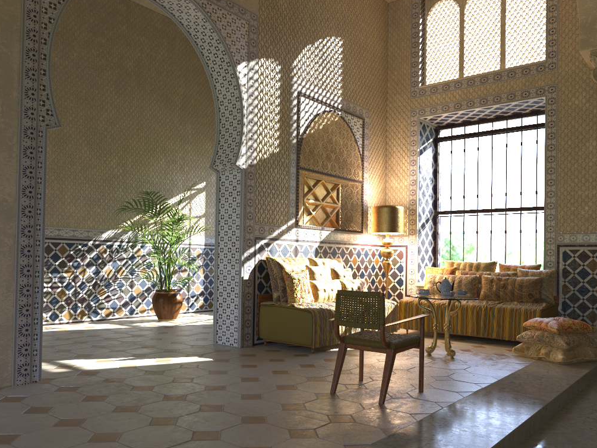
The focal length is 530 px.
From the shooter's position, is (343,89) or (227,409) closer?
(227,409)

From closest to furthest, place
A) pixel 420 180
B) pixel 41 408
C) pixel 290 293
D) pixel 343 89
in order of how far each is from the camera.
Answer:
pixel 41 408 < pixel 290 293 < pixel 343 89 < pixel 420 180

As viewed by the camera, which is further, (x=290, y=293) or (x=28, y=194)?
(x=290, y=293)

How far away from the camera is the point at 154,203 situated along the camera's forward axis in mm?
13802

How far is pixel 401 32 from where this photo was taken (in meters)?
13.2

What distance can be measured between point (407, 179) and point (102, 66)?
7.81 metres

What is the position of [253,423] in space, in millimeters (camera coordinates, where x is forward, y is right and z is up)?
(4822, -422, -1867)

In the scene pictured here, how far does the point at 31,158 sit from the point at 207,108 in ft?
30.7

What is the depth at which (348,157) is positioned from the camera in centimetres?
1182

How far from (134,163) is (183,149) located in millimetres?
1662

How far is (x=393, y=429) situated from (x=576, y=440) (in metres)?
1.91

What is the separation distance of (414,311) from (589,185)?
417 centimetres

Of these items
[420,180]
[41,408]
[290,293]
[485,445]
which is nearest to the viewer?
[485,445]

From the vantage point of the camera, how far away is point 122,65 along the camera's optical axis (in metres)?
13.2

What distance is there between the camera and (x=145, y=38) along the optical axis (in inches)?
543

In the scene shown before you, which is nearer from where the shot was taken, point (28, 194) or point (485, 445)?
point (485, 445)

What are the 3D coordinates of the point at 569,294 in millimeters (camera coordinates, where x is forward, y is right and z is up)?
(10360, 5366, -1393)

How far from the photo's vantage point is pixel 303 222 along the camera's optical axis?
10897 mm

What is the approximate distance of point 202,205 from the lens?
594 inches

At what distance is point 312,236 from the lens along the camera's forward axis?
10696mm

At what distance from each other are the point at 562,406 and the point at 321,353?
3639mm

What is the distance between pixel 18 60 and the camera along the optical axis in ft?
20.7

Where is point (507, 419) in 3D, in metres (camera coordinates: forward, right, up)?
(5.13, 2.07, -1.94)
